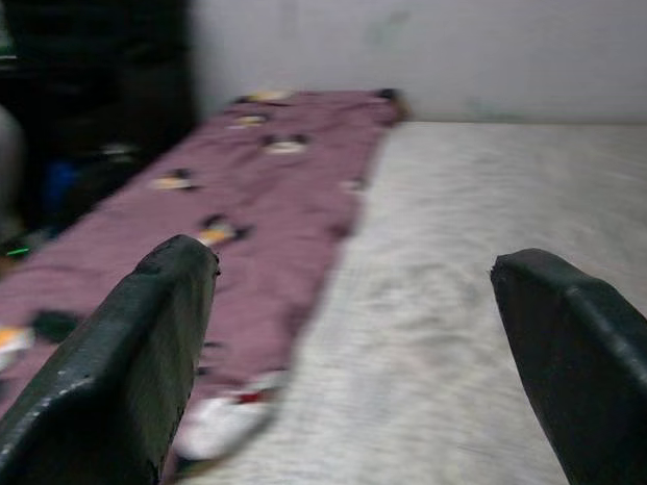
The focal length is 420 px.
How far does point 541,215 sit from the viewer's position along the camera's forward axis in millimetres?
829

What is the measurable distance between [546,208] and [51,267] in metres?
0.976

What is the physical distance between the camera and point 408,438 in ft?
1.521

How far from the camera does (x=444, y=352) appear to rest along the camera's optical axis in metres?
0.561

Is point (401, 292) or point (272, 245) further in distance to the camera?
point (272, 245)

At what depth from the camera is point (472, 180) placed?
972mm

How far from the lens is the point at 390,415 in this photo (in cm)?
49.0

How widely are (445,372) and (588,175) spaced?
0.690 metres

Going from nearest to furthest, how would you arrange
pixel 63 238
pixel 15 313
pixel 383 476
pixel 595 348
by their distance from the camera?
pixel 595 348, pixel 383 476, pixel 15 313, pixel 63 238

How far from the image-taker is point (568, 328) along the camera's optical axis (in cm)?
7.2

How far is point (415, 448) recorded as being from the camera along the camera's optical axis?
454mm

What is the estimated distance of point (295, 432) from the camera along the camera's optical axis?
1.584 feet

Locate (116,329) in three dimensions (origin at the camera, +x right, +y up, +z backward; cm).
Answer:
(-3.0, -1.3, -6.2)

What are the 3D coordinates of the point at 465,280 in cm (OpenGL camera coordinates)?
(22.8, -6.1, -68.1)

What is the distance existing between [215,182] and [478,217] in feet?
2.009

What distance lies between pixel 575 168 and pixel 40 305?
1.136 metres

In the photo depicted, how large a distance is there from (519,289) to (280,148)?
3.674 feet

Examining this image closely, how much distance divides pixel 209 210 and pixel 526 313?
34.73 inches

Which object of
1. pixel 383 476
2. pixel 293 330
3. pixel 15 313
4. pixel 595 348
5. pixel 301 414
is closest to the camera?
pixel 595 348

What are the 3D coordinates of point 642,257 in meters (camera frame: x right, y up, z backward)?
(0.527, -0.025, -0.697)

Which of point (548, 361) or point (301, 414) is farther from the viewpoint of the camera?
point (301, 414)

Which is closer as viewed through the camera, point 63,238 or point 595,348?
point 595,348

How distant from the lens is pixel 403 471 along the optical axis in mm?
434
